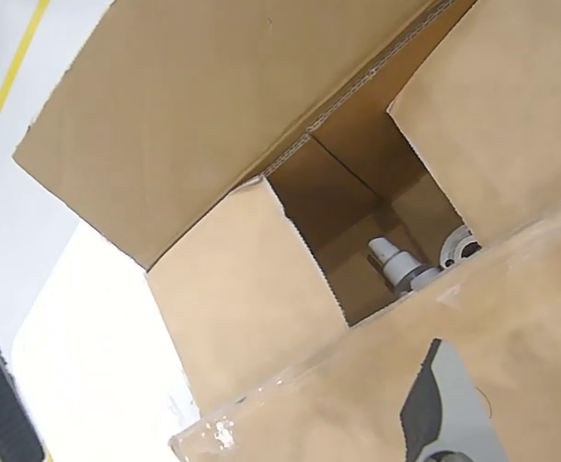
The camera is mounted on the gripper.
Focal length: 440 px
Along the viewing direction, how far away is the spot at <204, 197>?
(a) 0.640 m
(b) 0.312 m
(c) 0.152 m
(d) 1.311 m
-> (b)
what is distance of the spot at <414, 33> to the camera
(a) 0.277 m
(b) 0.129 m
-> (a)
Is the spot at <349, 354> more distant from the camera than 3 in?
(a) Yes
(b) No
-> (a)
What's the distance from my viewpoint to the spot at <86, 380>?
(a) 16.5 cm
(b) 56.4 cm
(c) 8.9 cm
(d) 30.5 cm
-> (b)
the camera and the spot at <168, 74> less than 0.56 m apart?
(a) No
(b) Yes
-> (b)
